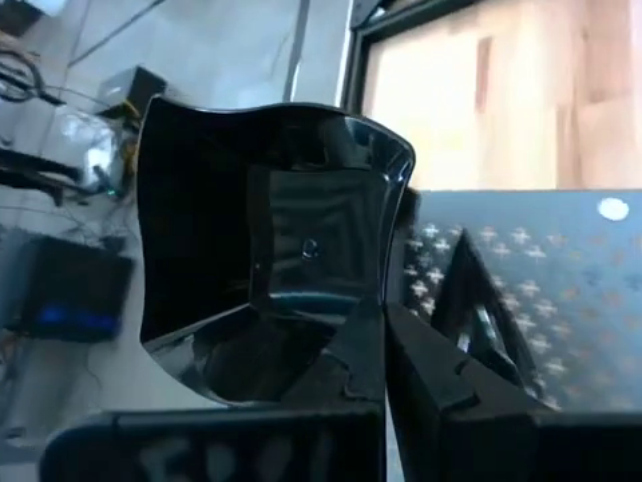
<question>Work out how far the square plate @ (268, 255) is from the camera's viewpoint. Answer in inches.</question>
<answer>6.6 in.</answer>
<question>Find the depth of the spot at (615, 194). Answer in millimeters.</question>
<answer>That's 177 mm.</answer>
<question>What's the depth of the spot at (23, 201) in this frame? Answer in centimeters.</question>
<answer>The camera is 322.0 cm from the spot at (23, 201).</answer>
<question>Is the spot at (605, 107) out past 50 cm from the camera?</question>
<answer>No.</answer>
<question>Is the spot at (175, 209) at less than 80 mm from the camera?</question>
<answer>No.</answer>
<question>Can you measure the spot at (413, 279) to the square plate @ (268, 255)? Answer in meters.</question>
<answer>Around 0.090 m, point to point.</answer>
